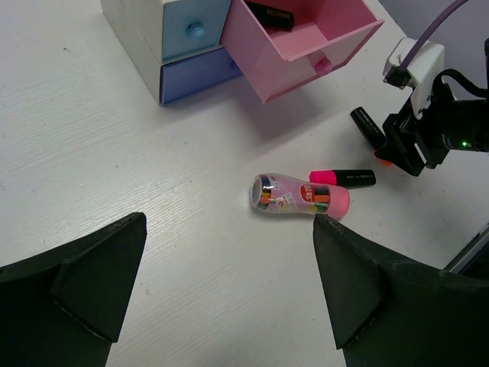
Is the pink drawer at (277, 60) left or right of the gripper, and by how much? Use a full sentence.
Answer:
The left/right displacement of the pink drawer relative to the tool tip is 4 centimetres right.
what's the forward distance to the pink drawer from the fingertips along the tool axis
Use a full sentence.
Answer:
Looking down the gripper's axis, the fingertips are behind the pink drawer by 20 centimetres.
